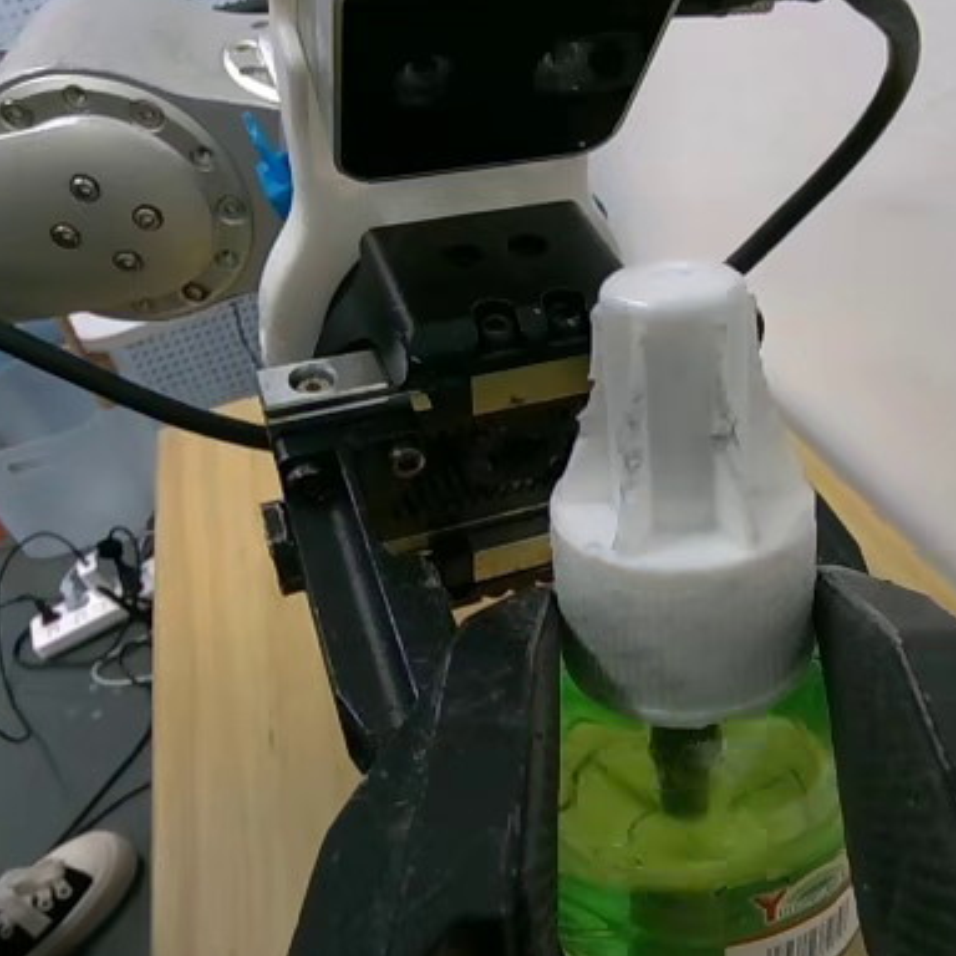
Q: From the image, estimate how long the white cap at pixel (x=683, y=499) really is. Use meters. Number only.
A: 0.044
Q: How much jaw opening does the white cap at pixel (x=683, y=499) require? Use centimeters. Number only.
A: 2.5
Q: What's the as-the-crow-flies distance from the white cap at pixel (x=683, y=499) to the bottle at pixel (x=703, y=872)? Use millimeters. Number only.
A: 41
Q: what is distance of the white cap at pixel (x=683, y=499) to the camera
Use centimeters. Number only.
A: 8.8
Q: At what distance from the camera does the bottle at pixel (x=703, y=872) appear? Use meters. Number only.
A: 0.101
